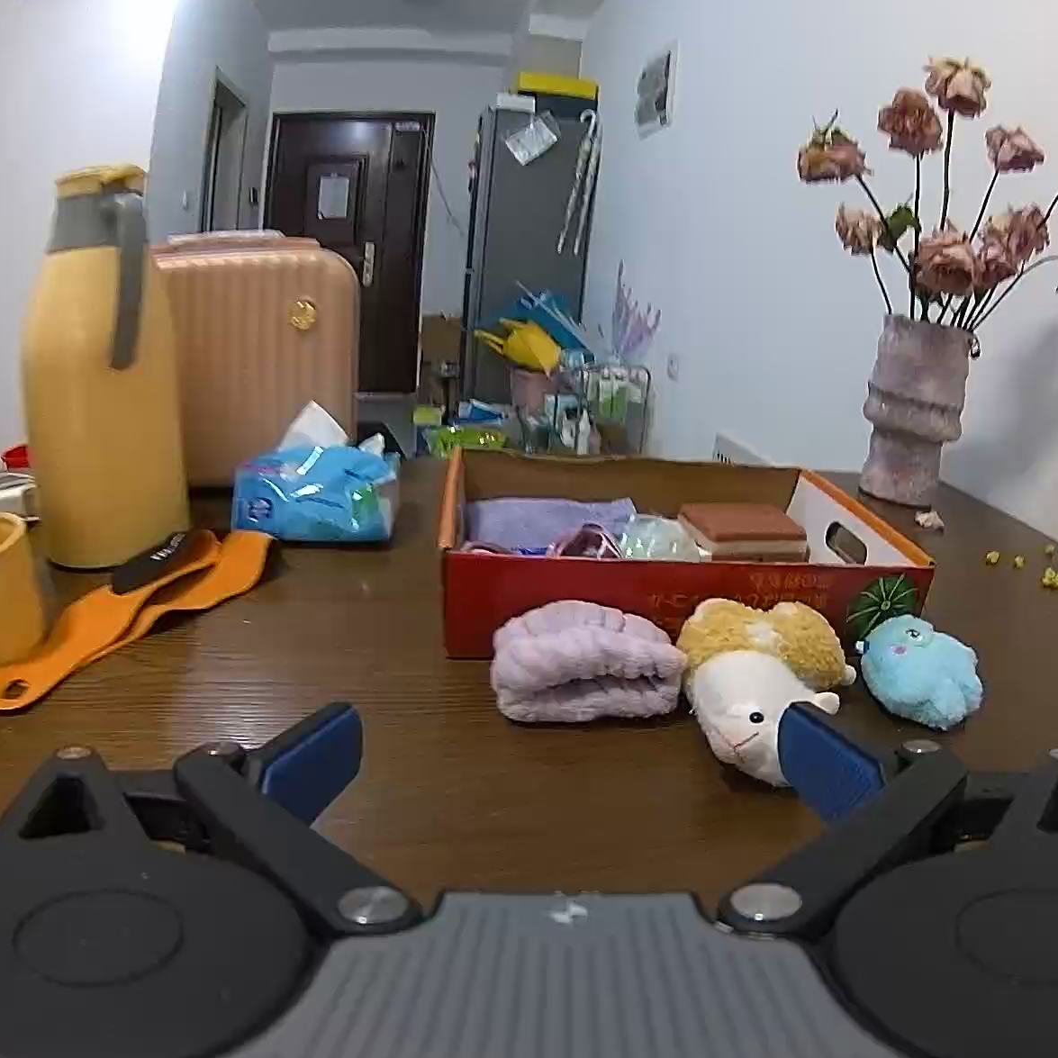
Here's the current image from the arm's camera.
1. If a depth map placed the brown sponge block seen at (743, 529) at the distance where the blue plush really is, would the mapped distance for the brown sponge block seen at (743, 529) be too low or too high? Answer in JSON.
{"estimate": "too low"}
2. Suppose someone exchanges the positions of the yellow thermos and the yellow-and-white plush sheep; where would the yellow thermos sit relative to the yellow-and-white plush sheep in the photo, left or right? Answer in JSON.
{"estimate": "right"}
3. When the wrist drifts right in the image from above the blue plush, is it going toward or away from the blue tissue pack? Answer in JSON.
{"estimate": "away from"}
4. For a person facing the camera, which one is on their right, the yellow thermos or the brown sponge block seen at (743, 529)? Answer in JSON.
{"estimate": "the yellow thermos"}
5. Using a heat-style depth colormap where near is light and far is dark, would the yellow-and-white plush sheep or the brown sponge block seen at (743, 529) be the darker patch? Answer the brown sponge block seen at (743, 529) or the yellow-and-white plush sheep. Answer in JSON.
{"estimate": "the brown sponge block"}
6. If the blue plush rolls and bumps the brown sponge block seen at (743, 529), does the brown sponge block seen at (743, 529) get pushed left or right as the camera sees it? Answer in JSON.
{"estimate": "left"}
